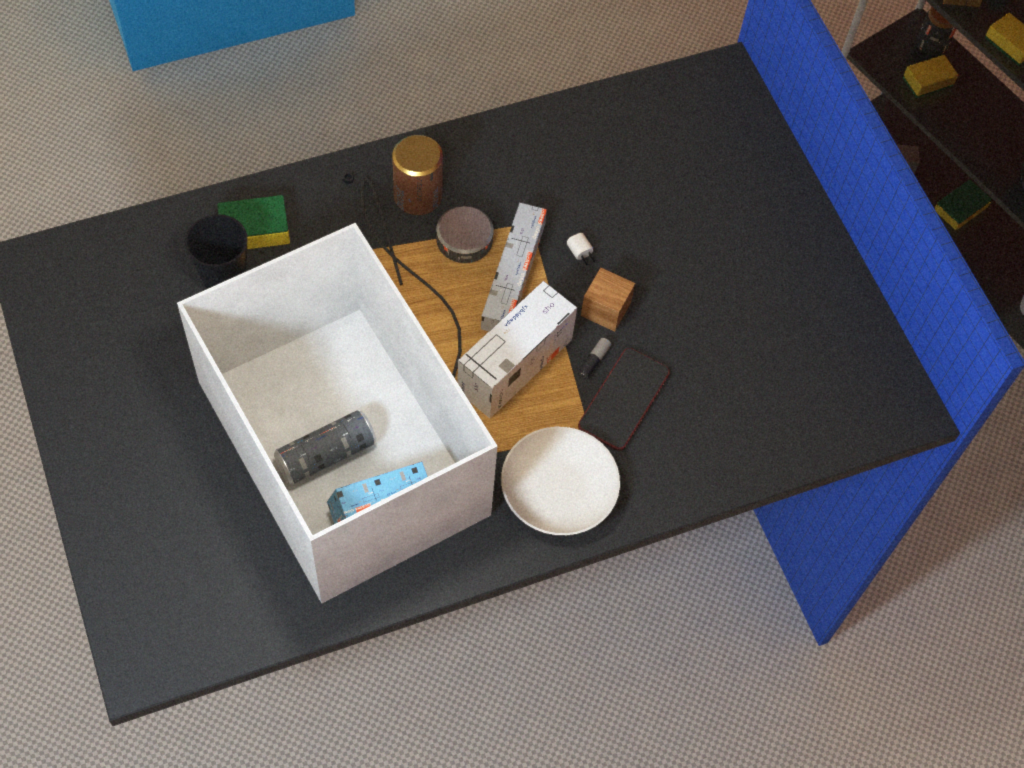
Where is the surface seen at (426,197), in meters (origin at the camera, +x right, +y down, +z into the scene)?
(-0.128, -0.279, 2.318)

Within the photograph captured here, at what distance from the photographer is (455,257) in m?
2.306

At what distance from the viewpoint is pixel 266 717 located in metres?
2.929

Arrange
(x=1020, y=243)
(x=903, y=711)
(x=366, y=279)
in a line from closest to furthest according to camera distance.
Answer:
(x=366, y=279), (x=903, y=711), (x=1020, y=243)

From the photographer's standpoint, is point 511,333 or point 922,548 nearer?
point 511,333

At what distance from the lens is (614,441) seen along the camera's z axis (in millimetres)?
2185

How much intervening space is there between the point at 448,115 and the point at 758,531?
121.8 cm

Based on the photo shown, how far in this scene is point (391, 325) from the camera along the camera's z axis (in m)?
2.137

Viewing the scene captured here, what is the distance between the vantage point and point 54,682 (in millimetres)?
2941

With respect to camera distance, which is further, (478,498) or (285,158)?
(285,158)

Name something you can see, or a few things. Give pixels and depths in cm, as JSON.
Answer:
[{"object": "can", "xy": [464, 234], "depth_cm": 230.3}, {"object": "phone", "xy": [624, 399], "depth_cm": 221.7}]

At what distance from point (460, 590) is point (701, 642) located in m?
1.080

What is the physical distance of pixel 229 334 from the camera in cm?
213.4

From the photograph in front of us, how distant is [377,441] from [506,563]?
0.253 metres

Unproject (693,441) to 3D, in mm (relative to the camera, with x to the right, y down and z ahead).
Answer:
(258, 82, 2202)

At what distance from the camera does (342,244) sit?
2100 mm

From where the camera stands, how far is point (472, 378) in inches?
84.46

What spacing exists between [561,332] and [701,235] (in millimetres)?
314
